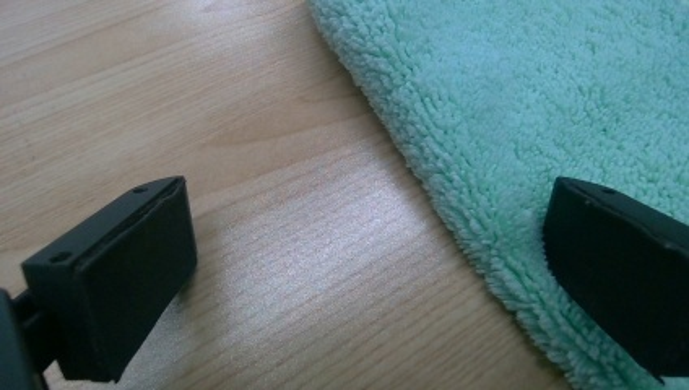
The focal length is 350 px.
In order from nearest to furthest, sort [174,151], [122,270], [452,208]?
[122,270]
[452,208]
[174,151]

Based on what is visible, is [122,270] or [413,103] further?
[413,103]

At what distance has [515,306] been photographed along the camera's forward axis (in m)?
0.082

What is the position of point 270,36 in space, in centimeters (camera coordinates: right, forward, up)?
(-2.7, 12.7, 5.7)

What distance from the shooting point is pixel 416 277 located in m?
0.094

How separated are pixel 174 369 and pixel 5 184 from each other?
0.075 m

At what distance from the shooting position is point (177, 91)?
0.116 metres

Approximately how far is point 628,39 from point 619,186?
0.051 metres

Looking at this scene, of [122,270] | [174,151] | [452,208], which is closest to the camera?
[122,270]

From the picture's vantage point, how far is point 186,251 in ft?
0.263

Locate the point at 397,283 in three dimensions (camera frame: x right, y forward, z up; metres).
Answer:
(0.014, 0.094, -0.023)

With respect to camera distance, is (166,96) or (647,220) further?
(166,96)

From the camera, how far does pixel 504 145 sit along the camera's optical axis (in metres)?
0.091

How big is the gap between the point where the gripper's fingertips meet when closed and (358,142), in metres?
0.012

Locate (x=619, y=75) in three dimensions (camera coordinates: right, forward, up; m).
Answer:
(0.080, 0.102, 0.035)

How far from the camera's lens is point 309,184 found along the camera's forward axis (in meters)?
0.104

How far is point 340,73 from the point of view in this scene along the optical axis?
12.1 cm

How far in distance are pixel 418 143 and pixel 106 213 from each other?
7.0 cm

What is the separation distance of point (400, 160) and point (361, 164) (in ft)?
0.040

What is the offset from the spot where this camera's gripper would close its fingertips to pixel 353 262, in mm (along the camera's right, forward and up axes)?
(-2, -12, -23)

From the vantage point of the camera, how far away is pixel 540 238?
0.276 feet

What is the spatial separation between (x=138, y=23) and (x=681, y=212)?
17.7 centimetres

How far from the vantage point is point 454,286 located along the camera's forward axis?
0.093 m

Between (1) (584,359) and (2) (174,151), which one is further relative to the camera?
(2) (174,151)

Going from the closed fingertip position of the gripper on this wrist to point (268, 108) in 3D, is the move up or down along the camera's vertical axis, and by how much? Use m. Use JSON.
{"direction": "up", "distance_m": 0.024}

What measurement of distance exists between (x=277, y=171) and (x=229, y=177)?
0.014 meters

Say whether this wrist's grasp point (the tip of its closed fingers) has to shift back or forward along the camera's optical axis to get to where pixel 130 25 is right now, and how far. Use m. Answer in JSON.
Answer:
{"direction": "forward", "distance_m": 0.020}
